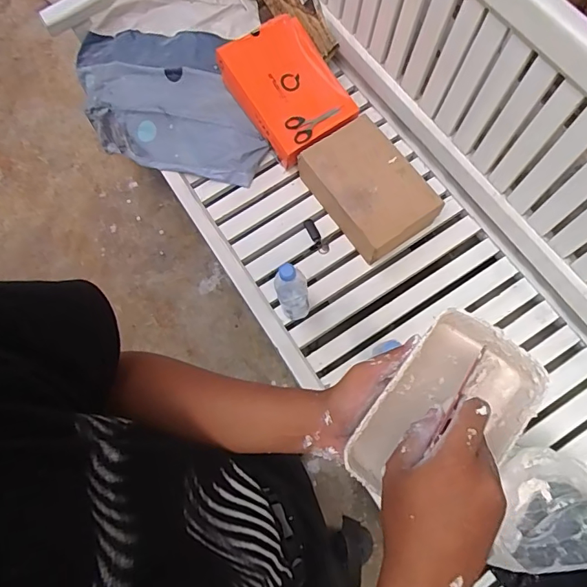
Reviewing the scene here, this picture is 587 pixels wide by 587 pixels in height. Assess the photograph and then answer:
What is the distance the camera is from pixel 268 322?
1.10 m

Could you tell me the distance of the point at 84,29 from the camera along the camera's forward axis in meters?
1.41

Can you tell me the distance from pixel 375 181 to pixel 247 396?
779mm

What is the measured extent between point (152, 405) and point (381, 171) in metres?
0.85

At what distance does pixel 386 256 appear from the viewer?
3.692 feet

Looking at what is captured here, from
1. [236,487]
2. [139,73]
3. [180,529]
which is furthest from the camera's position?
[139,73]

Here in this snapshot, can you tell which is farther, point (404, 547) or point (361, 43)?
point (361, 43)

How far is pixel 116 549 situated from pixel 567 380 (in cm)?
105.1

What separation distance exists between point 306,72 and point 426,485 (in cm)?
110.9

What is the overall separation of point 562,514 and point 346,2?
50.85 inches

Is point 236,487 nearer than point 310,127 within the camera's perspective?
Yes

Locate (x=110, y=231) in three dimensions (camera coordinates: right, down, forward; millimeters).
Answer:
(-677, -231, 1683)

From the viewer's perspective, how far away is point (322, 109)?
1146 mm

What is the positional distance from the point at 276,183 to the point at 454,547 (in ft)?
3.46

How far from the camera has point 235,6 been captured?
134.6 cm

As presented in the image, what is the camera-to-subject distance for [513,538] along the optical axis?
0.83 meters

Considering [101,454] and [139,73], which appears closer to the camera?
[101,454]

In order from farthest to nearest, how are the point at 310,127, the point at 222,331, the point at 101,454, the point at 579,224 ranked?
the point at 222,331, the point at 310,127, the point at 579,224, the point at 101,454

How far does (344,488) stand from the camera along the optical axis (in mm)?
1345

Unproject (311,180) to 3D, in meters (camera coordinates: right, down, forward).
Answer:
(0.047, -0.286, 1.152)

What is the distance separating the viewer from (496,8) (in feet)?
2.71

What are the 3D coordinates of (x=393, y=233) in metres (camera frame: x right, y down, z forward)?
(0.228, -0.138, 1.037)

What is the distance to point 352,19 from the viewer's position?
3.944ft
